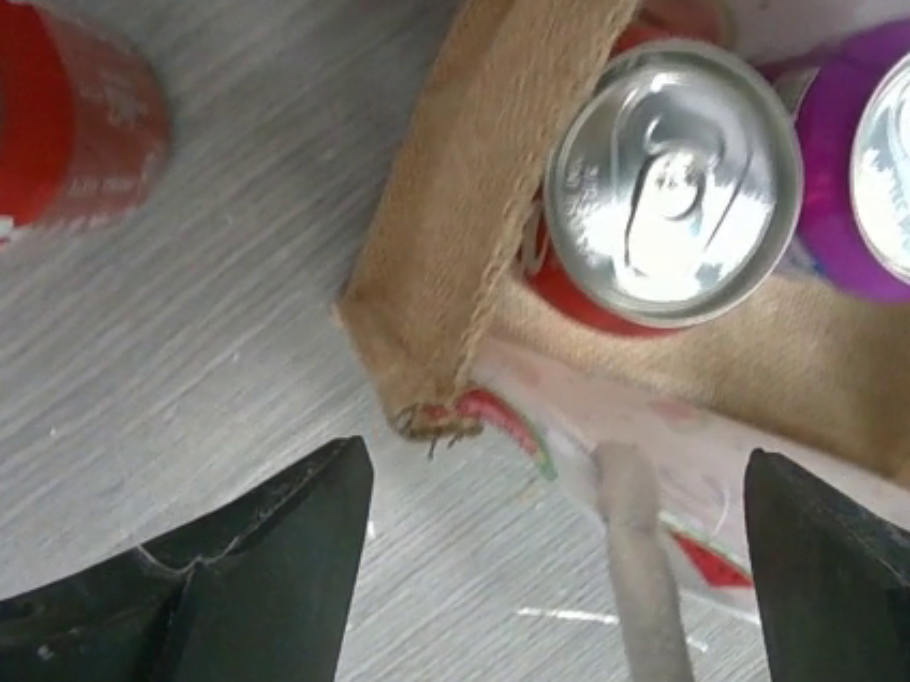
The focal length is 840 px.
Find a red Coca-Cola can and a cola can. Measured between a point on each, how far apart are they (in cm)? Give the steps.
Red Coca-Cola can: pixel (24, 123), depth ≈ 14.0 cm
Cola can: pixel (668, 202), depth ≈ 16.3 cm
Offset in the image plane ≈ 11.2 cm
Depth offset = 16.3 - 14.0 = 2.3 cm
Distance = √(offset in the image plane² + depth offset²) = √(11.2² + 2.3²) = 11.4 cm
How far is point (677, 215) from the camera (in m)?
0.165
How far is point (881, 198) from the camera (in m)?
0.178
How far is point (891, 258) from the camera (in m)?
0.181
